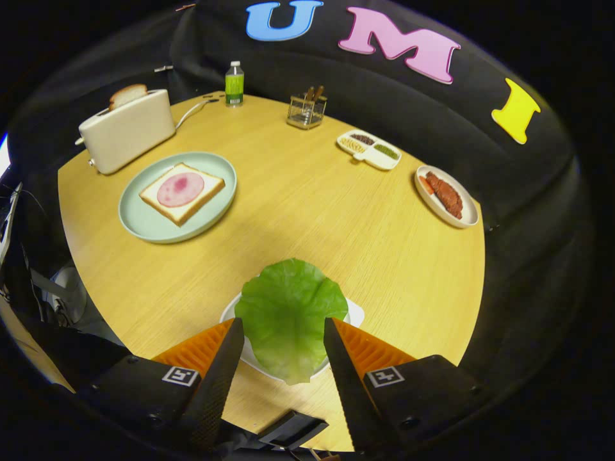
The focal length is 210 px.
depth reading for the divided condiment dish at pixel [369, 150]: 45.3 cm
camera depth of the wooden table at pixel [323, 212]: 33.4 cm
the green bottle at pixel [234, 84] depth beyond the bread slice at pixel [182, 194]: 21.2 cm
measured depth of the small white tray at pixel [356, 315]: 22.2 cm
